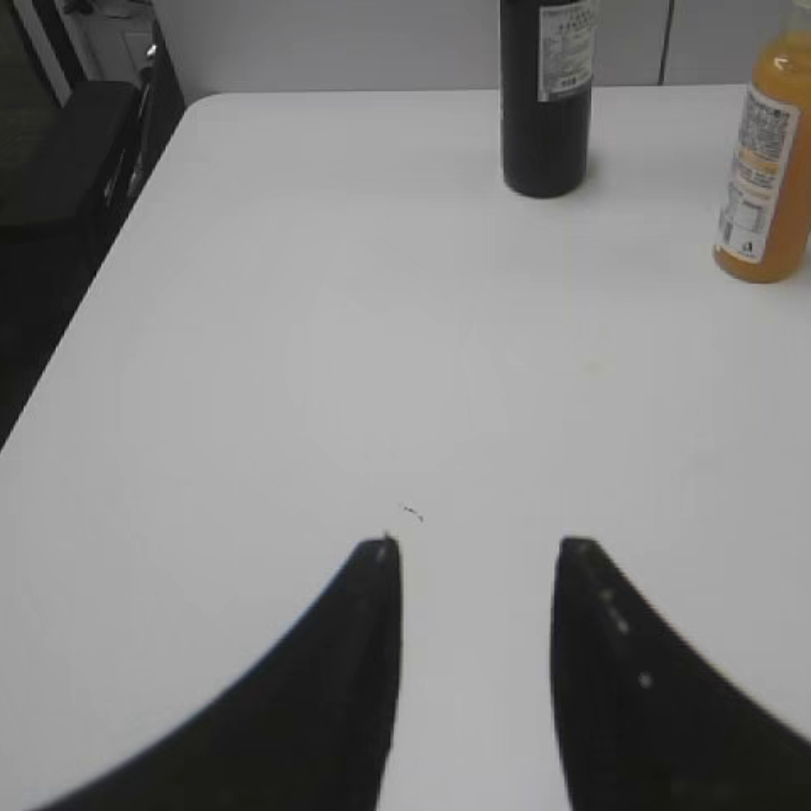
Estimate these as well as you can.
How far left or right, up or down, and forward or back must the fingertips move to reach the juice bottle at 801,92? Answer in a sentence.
In the end effector's own frame, reaching the juice bottle at 801,92 takes a move of 16.5 cm right, 6.1 cm up and 33.6 cm forward.
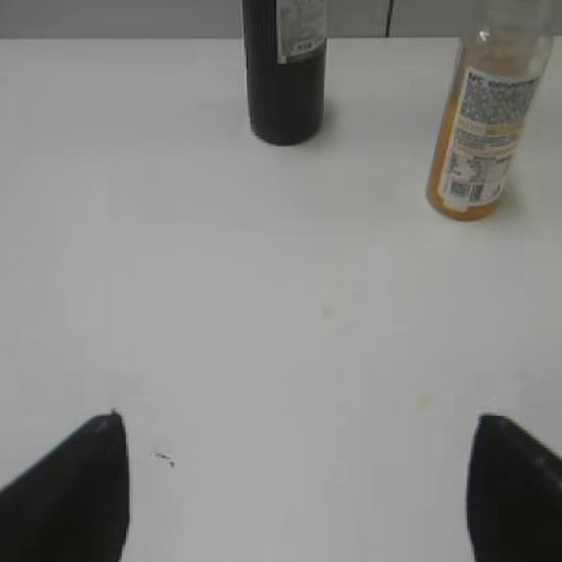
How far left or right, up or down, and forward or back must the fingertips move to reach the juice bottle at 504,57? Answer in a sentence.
In the end effector's own frame, reaching the juice bottle at 504,57 takes a move of 11.6 cm right, 6.1 cm up and 28.6 cm forward.
